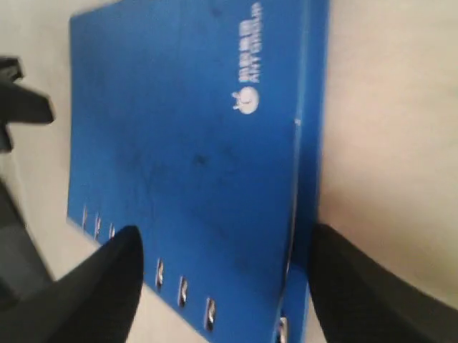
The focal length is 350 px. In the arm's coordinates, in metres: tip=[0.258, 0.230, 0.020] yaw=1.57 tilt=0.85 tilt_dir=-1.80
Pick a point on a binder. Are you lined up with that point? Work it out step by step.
Binder: at (187, 128)
Where the gripper would land if lowered vertically: (247, 241)
Offset right in the image ≈ -0.038 m
Offset up in the image ≈ 0.037 m
Image right, in the arm's axes = (cos(yaw), sin(yaw)) = (cos(1.57), sin(1.57)) = (0.001, 1.000)
Image up, in the arm's axes = (-sin(yaw), cos(yaw)) = (-1.000, 0.001)
Move = offset right * image right + offset up * image up = -0.038 * (0.001, 1.000) + 0.037 * (-1.000, 0.001) = (-0.037, -0.038) m
Target = tip + move = (0.258, 0.230) + (-0.037, -0.038) = (0.221, 0.192) m
Length of the move = sqrt((-0.037)^2 + (-0.038)^2) = 0.053 m
Lined up (within 0.02 m)? 0.053 >= 0.02, so no
